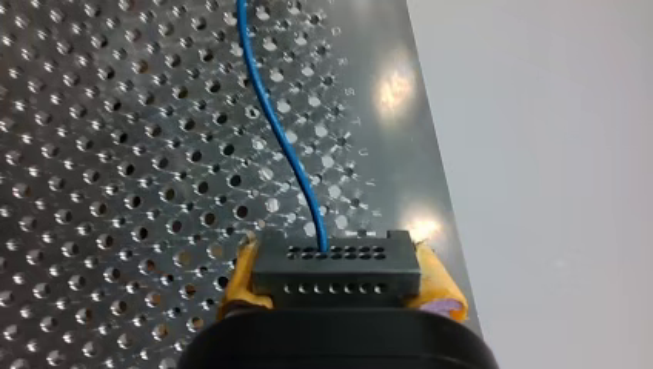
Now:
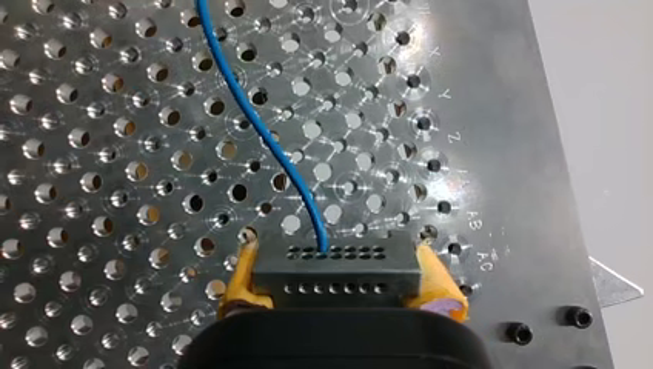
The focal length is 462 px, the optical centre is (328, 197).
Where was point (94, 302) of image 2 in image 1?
out of view
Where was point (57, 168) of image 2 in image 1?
[102, 330]
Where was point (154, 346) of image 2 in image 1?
out of view
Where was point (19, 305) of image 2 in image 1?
out of view
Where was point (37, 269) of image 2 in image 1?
out of view
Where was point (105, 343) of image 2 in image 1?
out of view
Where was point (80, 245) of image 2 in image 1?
out of view
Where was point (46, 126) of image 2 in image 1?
[96, 299]
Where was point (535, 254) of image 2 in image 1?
out of view
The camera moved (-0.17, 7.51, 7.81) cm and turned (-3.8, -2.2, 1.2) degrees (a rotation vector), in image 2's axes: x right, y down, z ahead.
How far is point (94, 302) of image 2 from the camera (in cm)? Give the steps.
Match in image 1: out of view, so can't triangulate
Estimated depth ≈ 20.5 cm
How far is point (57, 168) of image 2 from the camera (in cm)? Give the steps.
Match in image 1: (102, 330)
Lens distortion: small
Without the rotation = (102, 330) rotated by (3.8, 2.2, -1.2) degrees = (130, 300)
Shift in y = 300 − 168 = 132 px
Pixels from centre = 300 − 197 = 103 px
Depth = (focal length × move down − pixels from centre × move ahead) / shift = (462 × 7.51 − 103 × 7.81) / 132 = (3469.62 − 804.43) / 132 = 2665.19 / 132 = 20.2 cm
